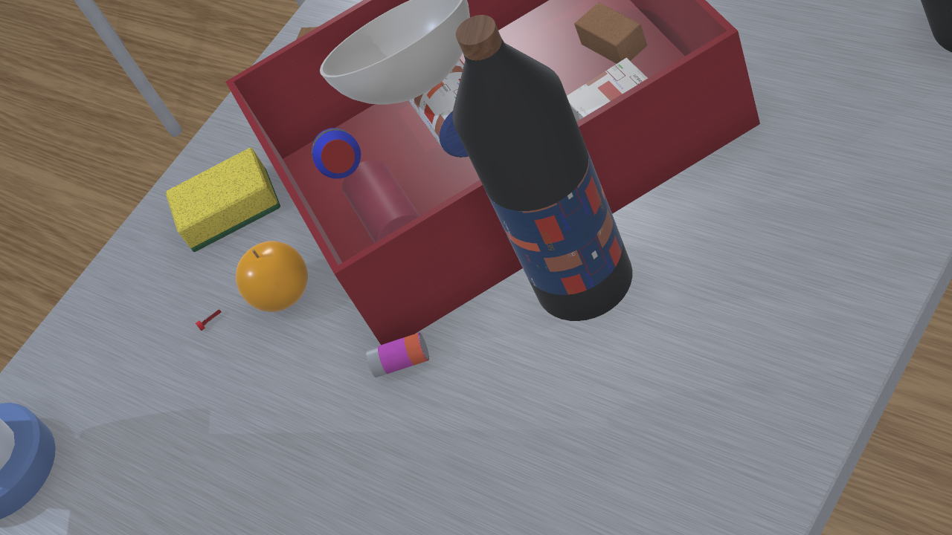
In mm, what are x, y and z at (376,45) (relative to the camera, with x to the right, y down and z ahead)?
(-98, -219, 1397)

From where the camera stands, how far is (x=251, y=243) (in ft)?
4.63

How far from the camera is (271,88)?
4.604 ft

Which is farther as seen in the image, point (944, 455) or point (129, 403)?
point (944, 455)

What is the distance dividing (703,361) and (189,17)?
2.38 metres

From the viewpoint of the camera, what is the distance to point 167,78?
10.432ft

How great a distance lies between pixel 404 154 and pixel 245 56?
5.952 ft

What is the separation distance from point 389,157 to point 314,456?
33.7 centimetres

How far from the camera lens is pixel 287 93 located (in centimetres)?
141.6

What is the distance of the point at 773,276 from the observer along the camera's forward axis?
3.913 feet

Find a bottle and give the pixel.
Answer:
(538,175)

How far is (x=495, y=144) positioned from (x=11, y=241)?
2201 mm

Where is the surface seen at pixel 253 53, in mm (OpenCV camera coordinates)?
(-493, -475, 3137)

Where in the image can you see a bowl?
(404, 65)

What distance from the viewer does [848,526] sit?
6.728ft

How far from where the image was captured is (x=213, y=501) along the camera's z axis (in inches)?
48.64

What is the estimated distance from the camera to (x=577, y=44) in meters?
1.43

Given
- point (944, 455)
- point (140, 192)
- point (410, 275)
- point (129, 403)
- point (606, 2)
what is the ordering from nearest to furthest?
point (410, 275), point (129, 403), point (606, 2), point (944, 455), point (140, 192)

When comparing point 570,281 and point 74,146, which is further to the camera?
point 74,146
